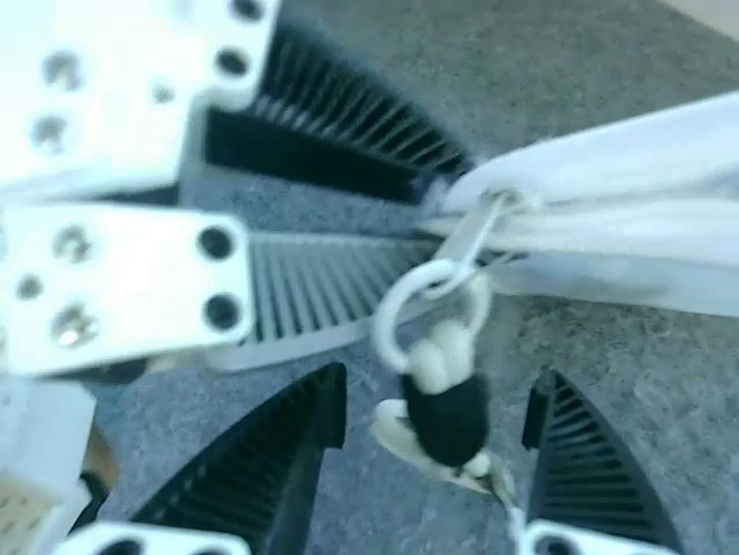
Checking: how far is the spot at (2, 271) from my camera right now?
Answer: 61 mm
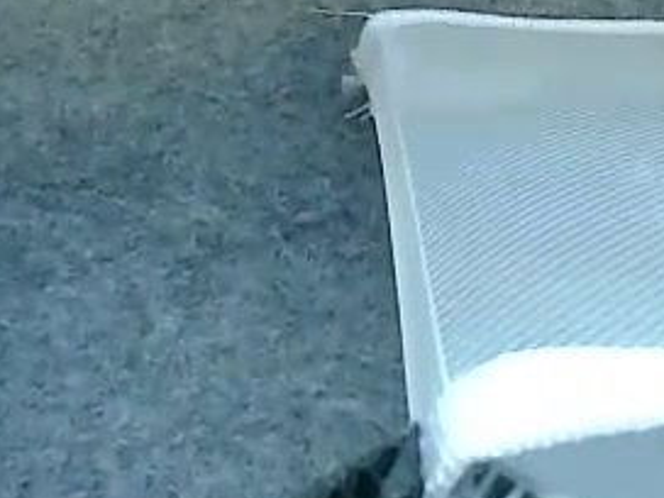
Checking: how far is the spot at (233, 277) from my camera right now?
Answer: 304 mm
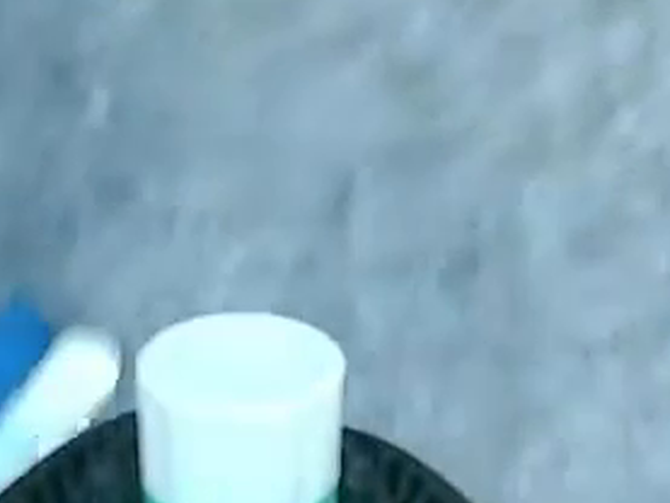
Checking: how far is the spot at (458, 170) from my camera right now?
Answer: 155 mm
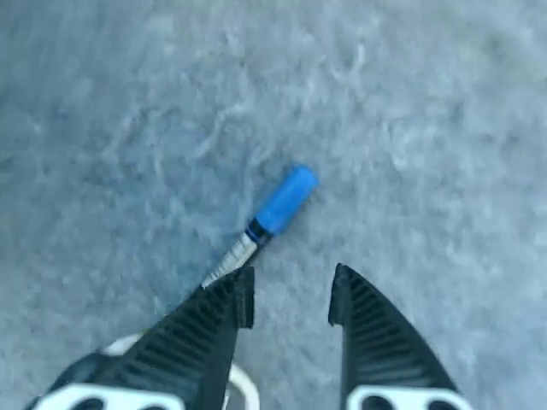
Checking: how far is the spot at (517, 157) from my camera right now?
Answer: 127 mm
